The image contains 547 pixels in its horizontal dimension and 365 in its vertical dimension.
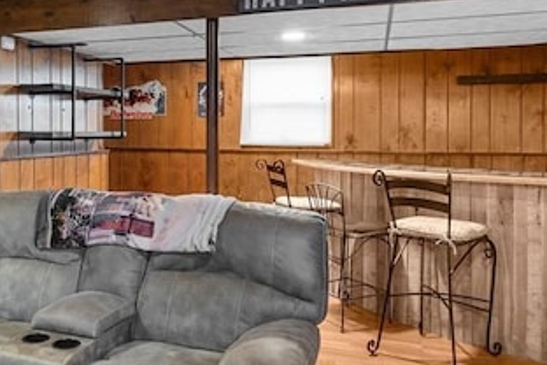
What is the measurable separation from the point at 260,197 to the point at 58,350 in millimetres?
5029

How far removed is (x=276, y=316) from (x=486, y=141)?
4.85 m

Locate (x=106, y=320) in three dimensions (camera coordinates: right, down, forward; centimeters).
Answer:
(-71, 58, 244)

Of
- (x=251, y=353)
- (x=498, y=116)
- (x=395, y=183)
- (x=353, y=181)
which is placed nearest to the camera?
(x=251, y=353)

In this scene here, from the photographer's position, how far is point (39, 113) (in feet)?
15.5

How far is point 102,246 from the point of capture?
2856mm

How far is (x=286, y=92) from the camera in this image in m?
7.09

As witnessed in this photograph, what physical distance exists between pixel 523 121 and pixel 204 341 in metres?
5.17

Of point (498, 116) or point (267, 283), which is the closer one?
point (267, 283)

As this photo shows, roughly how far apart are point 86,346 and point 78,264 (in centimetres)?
66

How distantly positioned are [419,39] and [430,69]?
1.39m

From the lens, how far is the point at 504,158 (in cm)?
679

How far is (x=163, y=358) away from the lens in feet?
7.82

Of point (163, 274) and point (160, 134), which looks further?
point (160, 134)

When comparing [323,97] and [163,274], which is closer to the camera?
[163,274]

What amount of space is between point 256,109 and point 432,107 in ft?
6.29

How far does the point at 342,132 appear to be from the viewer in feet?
22.9

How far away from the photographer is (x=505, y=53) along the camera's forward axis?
21.8 feet

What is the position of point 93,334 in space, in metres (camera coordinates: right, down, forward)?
(-0.73, 0.62, 2.36)

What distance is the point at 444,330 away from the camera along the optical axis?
4244 millimetres

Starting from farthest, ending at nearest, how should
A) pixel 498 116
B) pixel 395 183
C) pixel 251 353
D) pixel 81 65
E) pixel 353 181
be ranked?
pixel 498 116 → pixel 81 65 → pixel 353 181 → pixel 395 183 → pixel 251 353

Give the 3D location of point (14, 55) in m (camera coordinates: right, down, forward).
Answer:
(-1.98, -0.98, 4.25)

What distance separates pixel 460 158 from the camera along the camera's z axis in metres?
6.81
